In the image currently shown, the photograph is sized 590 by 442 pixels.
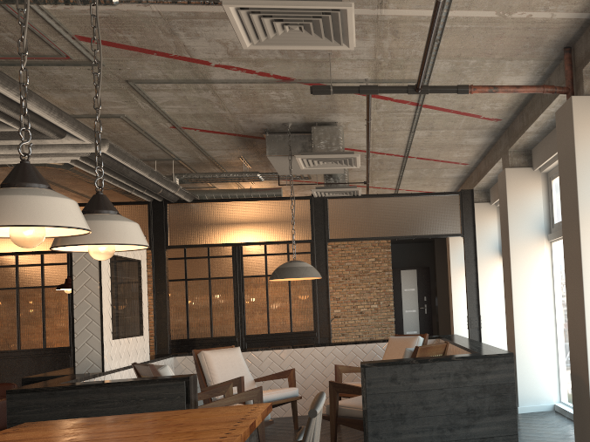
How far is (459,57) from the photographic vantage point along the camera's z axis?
549 cm

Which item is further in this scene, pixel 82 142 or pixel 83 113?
pixel 83 113

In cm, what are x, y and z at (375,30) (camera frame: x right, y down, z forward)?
(54, -128, 501)

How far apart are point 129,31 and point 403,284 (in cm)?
1240

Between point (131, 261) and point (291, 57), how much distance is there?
10.0 feet

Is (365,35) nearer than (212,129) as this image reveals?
Yes

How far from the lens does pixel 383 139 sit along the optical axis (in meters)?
8.25

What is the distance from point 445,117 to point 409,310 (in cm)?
1006

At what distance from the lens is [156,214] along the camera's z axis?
10014 millimetres

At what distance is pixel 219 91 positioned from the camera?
6517mm

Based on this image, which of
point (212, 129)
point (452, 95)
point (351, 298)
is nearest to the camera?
point (452, 95)

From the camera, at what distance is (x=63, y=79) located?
6.28 metres

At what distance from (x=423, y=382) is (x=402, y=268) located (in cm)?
1166

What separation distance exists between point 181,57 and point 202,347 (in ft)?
19.5

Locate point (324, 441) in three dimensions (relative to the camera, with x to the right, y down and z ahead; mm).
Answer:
(275, 2079, 6940)

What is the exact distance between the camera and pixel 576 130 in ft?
16.0

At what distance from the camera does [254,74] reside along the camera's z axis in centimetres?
603

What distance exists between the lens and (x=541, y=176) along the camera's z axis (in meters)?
7.65

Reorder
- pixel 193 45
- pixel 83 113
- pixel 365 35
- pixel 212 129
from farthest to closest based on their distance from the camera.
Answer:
pixel 212 129 > pixel 83 113 > pixel 193 45 > pixel 365 35

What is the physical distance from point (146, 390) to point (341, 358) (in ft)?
12.0

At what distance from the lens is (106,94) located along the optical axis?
6.65m

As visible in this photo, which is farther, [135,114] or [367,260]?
[367,260]

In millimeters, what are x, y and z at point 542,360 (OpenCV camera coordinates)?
(2602, 1498, 7398)
